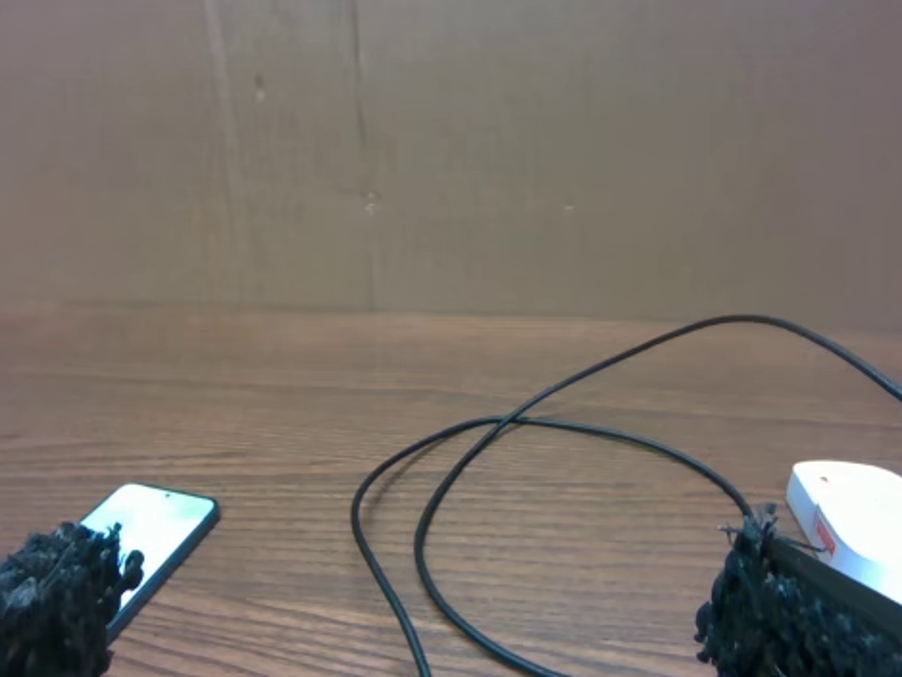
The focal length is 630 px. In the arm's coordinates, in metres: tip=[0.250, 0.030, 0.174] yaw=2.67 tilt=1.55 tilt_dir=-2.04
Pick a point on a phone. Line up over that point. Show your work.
Phone: at (168, 518)
Where the gripper would land: below the image
Offset right in the image ≈ -0.163 m
Offset up in the image ≈ 0.217 m
Image right, in the arm's axes = (cos(yaw), sin(yaw)) = (cos(2.67), sin(2.67)) = (-0.891, 0.454)
Image up, in the arm's axes = (-sin(yaw), cos(yaw)) = (-0.454, -0.891)
Move = offset right × image right + offset up × image up = -0.163 × (-0.891, 0.454) + 0.217 × (-0.454, -0.891) = (0.047, -0.267) m
Target = tip + move = (0.250, 0.030) + (0.047, -0.267) = (0.297, -0.237) m
Length of the move = √(0.047² + (-0.267)²) = 0.271 m
Lined up before moving (within 0.02 m)? 0.271 ≥ 0.02, so no
